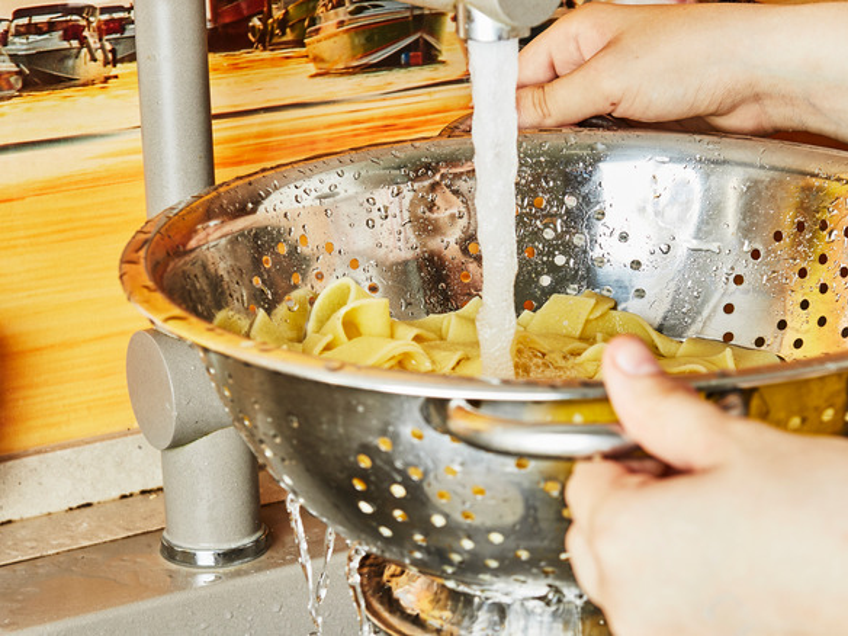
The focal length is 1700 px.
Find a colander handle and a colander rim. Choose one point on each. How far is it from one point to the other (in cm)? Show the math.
Colander handle: pixel (532, 434), depth ≈ 45.2 cm
Colander rim: pixel (591, 389), depth ≈ 45.2 cm
Difference in the image plane ≈ 2.0 cm
Depth difference = 45.2 - 45.2 = 0.0 cm
Straight-line distance = √(difference in the image plane² + depth difference²) = √(2.0² + 0.0²) = 2.0 cm
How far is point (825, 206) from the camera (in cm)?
65.1
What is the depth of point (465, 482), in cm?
48.5
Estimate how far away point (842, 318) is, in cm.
65.7
